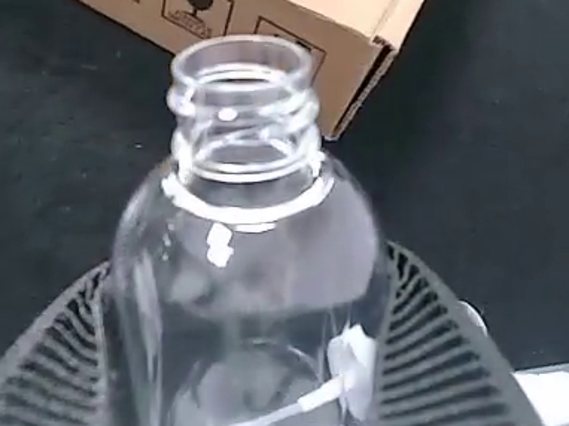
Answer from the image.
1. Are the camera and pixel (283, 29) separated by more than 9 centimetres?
yes
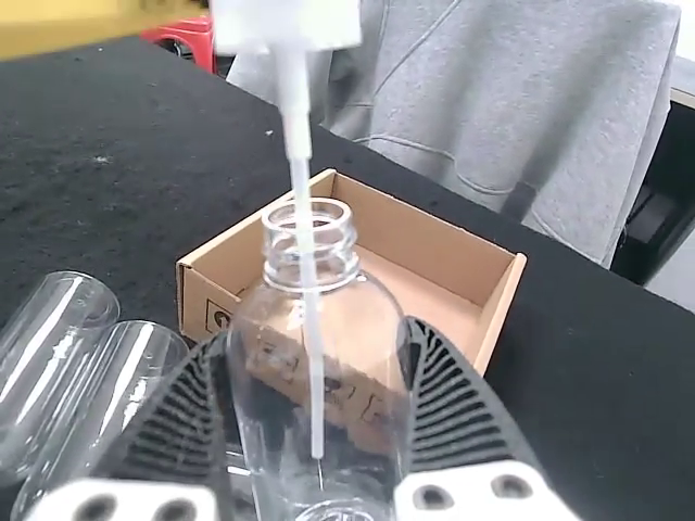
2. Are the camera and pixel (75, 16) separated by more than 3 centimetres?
yes
